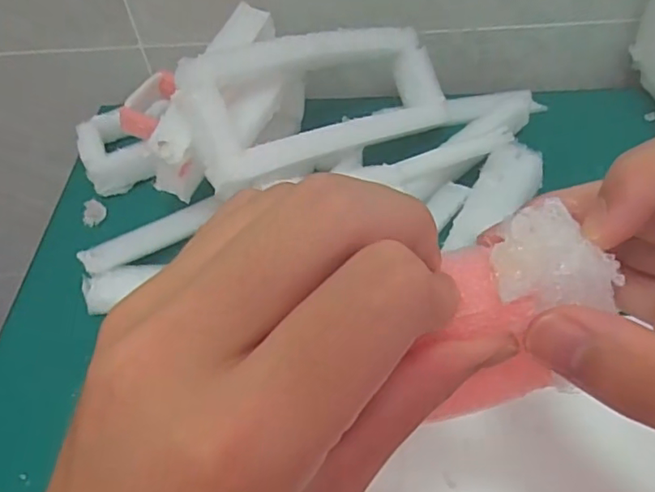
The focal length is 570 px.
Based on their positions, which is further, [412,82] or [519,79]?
[519,79]

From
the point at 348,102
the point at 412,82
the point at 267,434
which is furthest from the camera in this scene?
the point at 348,102

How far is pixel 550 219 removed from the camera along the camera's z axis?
15.3 centimetres

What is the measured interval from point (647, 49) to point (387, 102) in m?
0.253

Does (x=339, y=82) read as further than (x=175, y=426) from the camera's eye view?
Yes

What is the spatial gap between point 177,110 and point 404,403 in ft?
1.123

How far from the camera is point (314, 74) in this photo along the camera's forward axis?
1.968 feet

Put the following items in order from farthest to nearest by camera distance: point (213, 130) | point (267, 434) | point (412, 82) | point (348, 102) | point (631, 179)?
point (348, 102), point (412, 82), point (213, 130), point (631, 179), point (267, 434)

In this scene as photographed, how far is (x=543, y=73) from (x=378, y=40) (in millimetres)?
214

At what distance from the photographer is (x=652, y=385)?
0.425 ft

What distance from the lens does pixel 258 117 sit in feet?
1.462

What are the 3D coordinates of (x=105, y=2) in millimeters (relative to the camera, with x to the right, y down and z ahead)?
(-222, -244, 574)

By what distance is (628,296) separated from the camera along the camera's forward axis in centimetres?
18.8

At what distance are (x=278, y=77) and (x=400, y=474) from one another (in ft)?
1.010

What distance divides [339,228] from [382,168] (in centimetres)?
36.3

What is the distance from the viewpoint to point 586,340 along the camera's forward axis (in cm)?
13.5

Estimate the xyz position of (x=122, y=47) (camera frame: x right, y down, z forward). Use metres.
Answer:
(-0.218, -0.211, 0.609)

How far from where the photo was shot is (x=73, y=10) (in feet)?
1.910

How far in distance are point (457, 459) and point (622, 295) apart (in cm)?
20.9

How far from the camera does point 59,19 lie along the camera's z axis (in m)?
0.589

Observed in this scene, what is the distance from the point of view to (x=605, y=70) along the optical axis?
0.618 meters

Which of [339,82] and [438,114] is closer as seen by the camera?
[438,114]

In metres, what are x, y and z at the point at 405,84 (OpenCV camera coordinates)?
(0.074, -0.152, 0.542)
